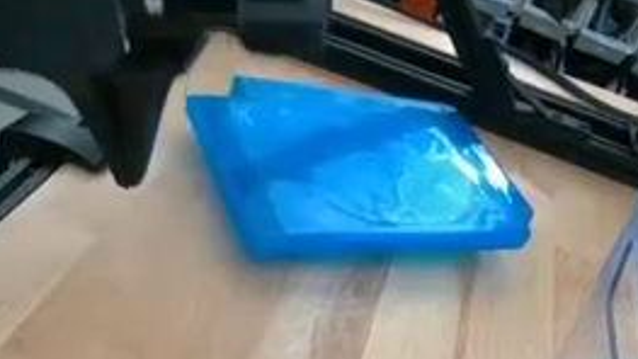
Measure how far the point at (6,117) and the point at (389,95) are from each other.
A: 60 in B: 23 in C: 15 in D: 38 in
A
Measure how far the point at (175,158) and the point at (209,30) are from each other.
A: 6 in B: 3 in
A
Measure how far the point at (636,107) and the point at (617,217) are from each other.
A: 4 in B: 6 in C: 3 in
B
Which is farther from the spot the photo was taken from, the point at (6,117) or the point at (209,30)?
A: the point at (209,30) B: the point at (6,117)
B
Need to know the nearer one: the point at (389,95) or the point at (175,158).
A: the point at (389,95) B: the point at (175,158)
B
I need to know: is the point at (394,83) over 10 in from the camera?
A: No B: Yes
B
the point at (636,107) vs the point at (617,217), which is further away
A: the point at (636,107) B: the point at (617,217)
A
